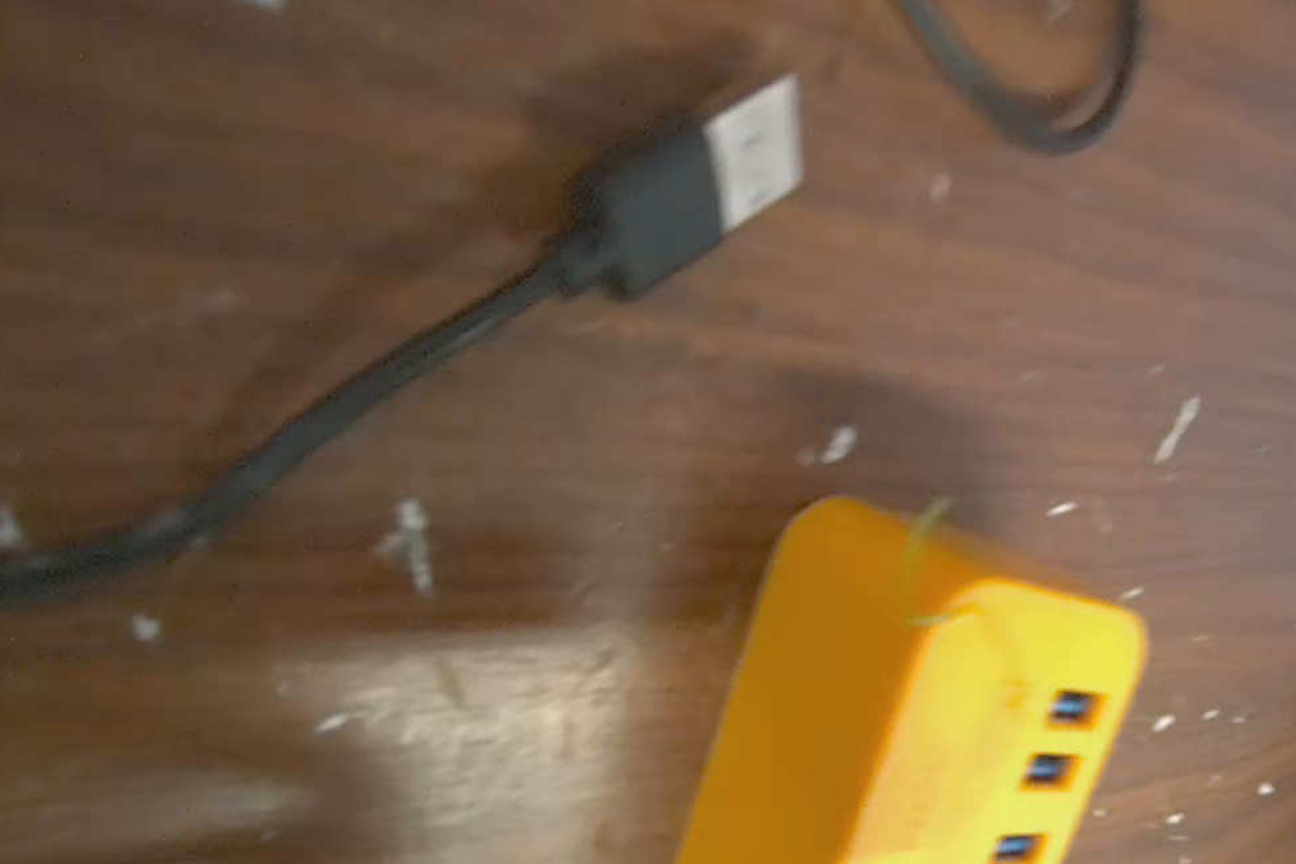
Question: I'd like the real length of the plug near <696, 180>, please. Measure in mm.
Answer: 32

Question: Distance of the plug near <696, 180> from the lens? Measure in mm.
Answer: 93

